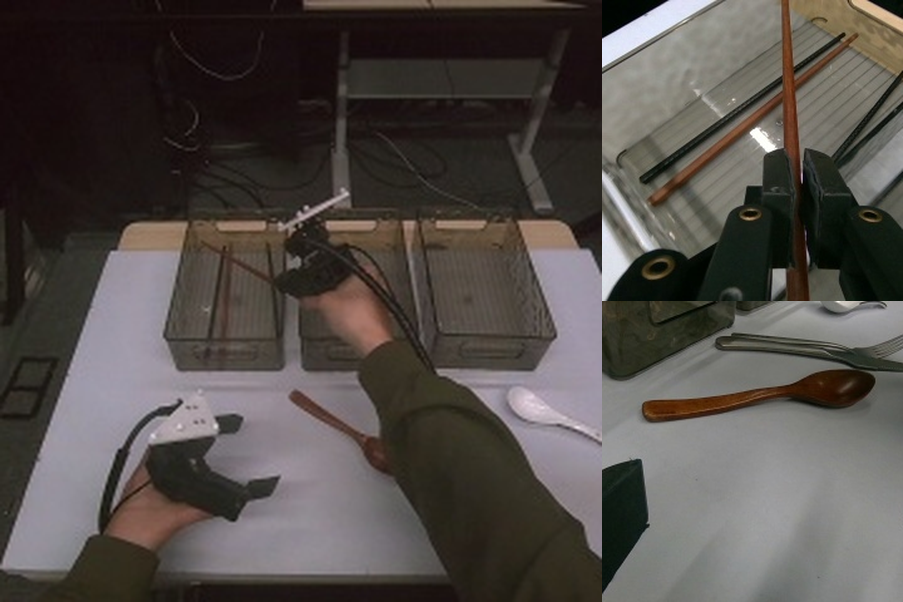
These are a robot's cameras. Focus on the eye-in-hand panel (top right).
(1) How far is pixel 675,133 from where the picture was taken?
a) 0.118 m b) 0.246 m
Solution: b) 0.246 m
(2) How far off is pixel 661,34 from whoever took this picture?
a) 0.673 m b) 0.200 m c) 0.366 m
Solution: b) 0.200 m
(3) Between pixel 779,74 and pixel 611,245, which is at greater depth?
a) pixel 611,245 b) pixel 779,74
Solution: b) pixel 779,74
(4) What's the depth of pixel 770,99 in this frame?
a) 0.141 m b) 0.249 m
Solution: b) 0.249 m
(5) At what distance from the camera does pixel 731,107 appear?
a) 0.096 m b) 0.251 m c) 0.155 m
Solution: b) 0.251 m
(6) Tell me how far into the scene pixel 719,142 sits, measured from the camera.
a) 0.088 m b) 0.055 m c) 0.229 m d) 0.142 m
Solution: c) 0.229 m
